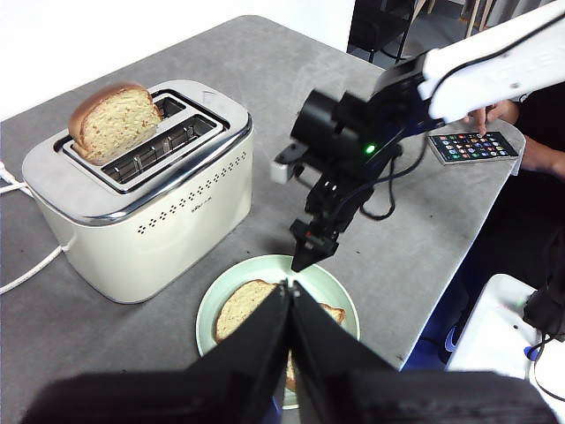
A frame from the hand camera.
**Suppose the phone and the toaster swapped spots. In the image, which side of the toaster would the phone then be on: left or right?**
Left.

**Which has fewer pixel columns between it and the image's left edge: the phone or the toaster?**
The toaster.

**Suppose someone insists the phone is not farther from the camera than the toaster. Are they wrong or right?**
Wrong.

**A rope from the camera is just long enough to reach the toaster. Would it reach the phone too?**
No.

